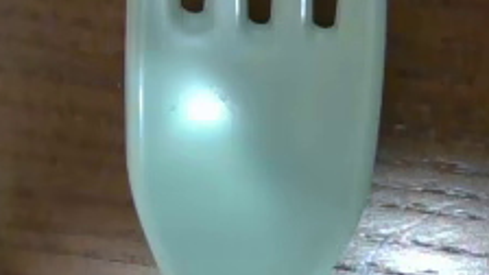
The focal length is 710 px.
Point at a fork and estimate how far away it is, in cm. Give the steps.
Location: (252, 94)
Edge pixels: (127, 163), (372, 163)
Span in pixels = 372 - 127 = 245 px
Actual span ≈ 2.6 cm
Distance from the camera = focal length * actual span / span in pixels = 710 * 2.6 / 245 = 7.5 cm
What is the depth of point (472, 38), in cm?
7.2
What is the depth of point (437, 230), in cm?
8.3
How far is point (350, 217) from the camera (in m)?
0.08
